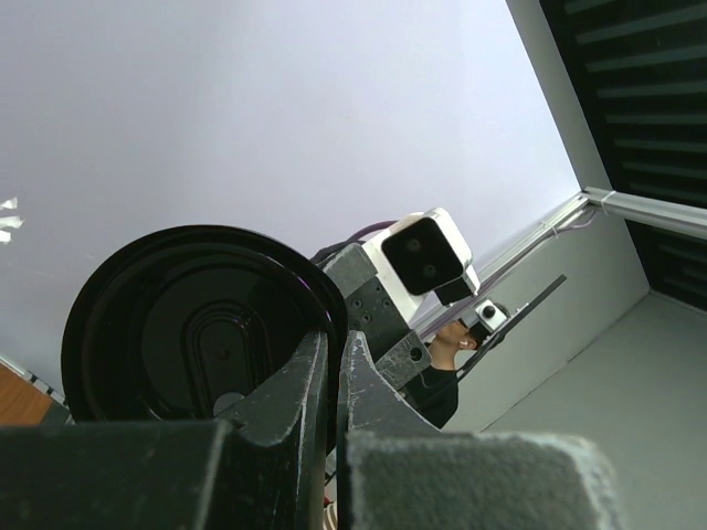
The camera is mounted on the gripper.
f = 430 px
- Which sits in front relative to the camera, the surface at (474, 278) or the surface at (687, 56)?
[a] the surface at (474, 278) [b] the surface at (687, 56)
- a
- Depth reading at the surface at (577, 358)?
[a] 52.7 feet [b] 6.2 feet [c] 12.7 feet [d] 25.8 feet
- c
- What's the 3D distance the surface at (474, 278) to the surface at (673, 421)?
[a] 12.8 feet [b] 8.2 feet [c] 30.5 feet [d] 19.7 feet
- a
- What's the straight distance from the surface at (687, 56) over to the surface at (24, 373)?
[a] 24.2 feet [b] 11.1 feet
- b
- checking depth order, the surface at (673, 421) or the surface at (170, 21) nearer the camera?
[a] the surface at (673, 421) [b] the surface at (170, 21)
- b
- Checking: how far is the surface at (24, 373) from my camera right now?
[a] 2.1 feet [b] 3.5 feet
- a
